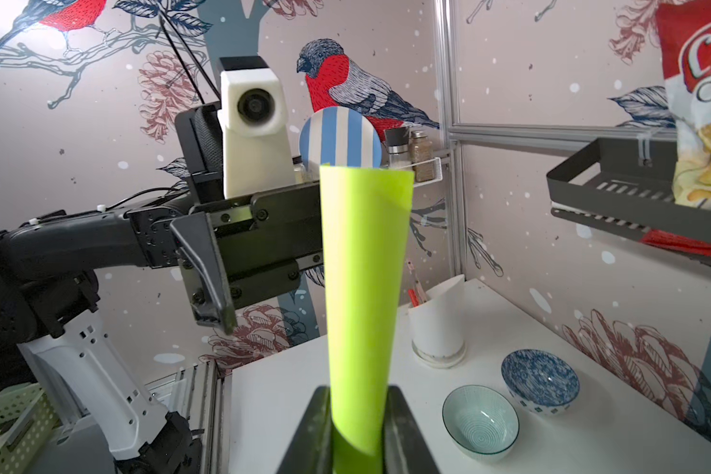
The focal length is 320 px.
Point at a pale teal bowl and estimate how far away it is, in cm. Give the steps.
Position in the image: (481, 424)
Edges: (457, 442), (503, 397)
Size in pixels = sqrt((503 - 457)^2 + (442 - 397)^2) = 64 px
Actual size ≈ 10.2 cm
Distance = focal length * actual size / size in pixels = 320 * 10.2 / 64 = 51.0 cm
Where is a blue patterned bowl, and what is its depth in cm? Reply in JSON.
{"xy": [539, 381], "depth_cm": 59.4}
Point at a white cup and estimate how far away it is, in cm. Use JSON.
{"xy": [438, 327], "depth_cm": 64.1}
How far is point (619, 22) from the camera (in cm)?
48.8
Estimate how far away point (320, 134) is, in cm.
76.5
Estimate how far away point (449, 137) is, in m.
0.876
